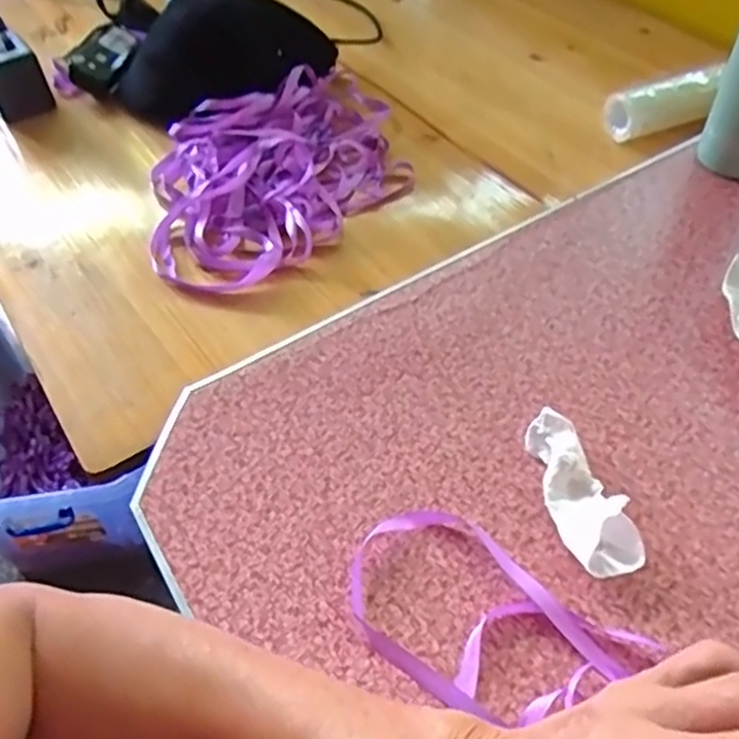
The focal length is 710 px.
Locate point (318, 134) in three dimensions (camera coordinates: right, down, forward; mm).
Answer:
(-51, -234, 700)

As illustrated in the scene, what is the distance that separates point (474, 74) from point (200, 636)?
67.3 cm

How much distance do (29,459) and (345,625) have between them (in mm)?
953

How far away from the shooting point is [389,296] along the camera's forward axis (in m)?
0.545

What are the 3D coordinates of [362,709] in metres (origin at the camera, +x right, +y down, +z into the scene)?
(-0.003, 0.141, 0.293)

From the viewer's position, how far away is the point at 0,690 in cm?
29.8

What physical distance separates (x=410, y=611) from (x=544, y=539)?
0.302ft

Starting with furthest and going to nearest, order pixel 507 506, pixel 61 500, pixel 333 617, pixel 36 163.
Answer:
pixel 61 500 > pixel 36 163 > pixel 507 506 > pixel 333 617

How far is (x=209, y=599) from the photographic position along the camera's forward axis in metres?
0.408

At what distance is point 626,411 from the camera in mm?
479

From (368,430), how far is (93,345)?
0.247 metres

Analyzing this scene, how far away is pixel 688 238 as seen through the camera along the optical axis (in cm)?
58.4

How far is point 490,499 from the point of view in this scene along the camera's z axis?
443 millimetres

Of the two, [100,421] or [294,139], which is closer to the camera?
[100,421]

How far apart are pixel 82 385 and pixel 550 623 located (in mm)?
378

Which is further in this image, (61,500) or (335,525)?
(61,500)

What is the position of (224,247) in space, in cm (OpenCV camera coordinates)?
(-12.7, -10.7, 61.9)

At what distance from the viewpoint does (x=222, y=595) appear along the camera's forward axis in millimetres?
409

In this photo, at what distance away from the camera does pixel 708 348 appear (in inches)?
20.15

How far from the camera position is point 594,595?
402mm

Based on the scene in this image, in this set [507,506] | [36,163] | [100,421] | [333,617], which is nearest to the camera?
[333,617]

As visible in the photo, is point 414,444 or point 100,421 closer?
point 414,444

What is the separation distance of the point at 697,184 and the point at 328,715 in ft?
1.797
